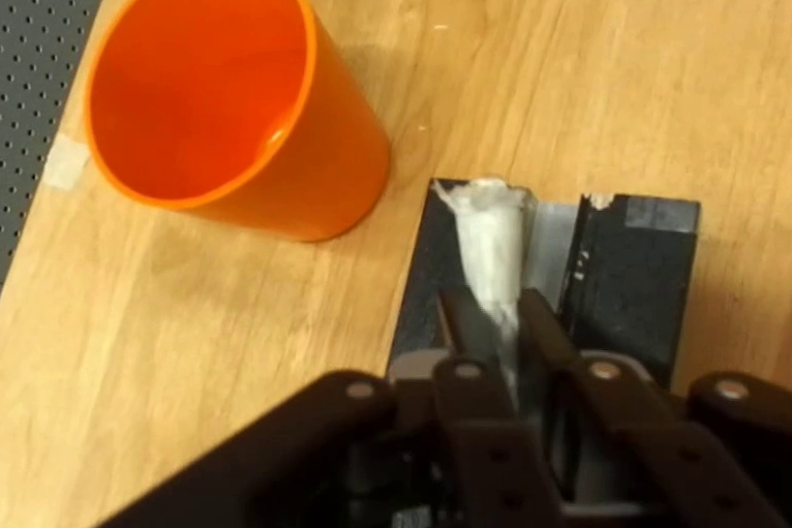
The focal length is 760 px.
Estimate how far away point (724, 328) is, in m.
0.222
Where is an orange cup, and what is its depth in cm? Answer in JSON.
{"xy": [237, 137], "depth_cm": 28.3}
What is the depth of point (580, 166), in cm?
24.8
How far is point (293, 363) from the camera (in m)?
0.274
